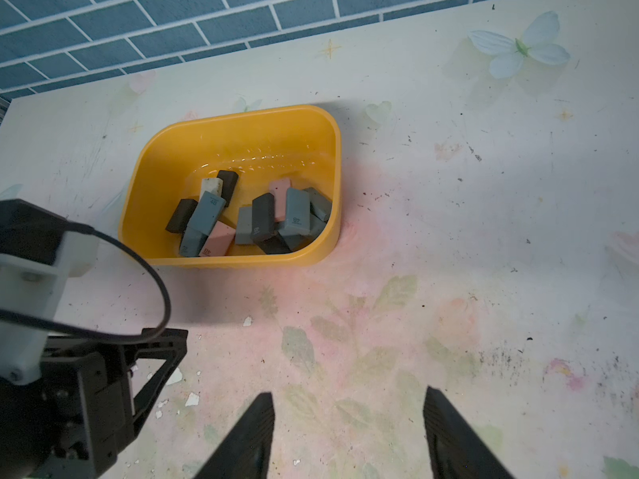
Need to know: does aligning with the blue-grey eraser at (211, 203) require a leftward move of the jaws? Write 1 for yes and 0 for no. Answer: 1
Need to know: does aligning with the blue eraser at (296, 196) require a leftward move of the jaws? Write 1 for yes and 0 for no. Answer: 1
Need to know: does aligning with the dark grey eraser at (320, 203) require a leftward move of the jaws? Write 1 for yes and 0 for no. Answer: 1
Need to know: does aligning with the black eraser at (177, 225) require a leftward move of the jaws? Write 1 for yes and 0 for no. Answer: 1
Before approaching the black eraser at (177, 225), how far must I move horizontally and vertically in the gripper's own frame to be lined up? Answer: Left by 209mm / down by 39mm.
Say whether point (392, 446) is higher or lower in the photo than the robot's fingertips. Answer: Lower.
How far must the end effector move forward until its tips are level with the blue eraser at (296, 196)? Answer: 216mm.
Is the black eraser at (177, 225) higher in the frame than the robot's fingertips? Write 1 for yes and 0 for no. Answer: 1.
